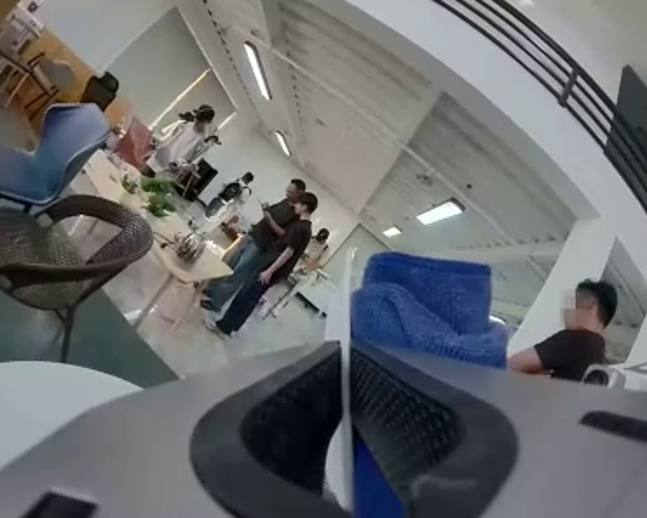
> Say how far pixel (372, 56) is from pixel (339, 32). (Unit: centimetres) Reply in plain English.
The distance separating pixel (372, 56) and pixel (339, 32) is roughly 40.5 cm.
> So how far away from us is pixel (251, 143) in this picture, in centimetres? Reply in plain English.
Along the camera's viewing axis, pixel (251, 143) is 489.2 cm out.
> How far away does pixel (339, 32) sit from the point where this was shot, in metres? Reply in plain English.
In camera coordinates, pixel (339, 32) has a depth of 1.888 m.
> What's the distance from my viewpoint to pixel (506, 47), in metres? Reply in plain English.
The range from the camera to pixel (506, 47) is 1.380 m.
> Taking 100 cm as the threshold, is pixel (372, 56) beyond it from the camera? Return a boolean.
true
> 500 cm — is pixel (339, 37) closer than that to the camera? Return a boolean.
true
